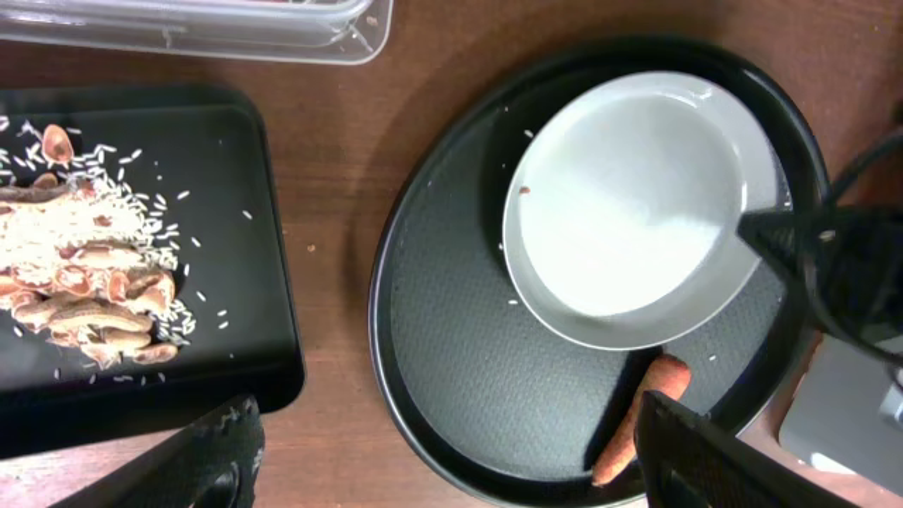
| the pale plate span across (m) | 0.20 |
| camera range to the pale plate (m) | 0.32 |
